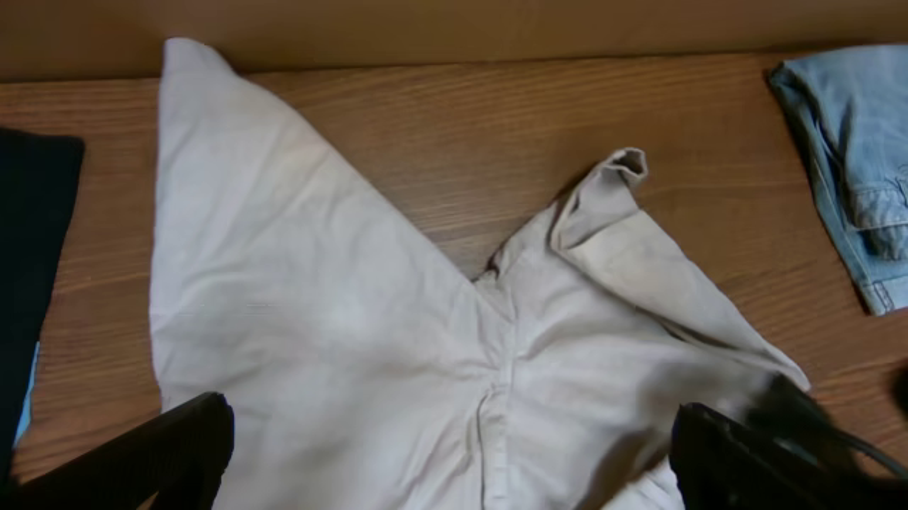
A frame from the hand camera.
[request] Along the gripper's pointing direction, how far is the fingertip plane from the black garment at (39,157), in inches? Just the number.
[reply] 10.5
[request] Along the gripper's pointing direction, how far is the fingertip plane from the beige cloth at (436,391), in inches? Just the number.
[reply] 8.4
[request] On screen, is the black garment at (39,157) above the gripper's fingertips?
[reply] yes
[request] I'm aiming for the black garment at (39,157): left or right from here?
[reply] left
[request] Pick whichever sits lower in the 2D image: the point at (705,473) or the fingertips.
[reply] the point at (705,473)
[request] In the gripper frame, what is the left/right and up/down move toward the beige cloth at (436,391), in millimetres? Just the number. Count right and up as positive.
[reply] [-16, -189]
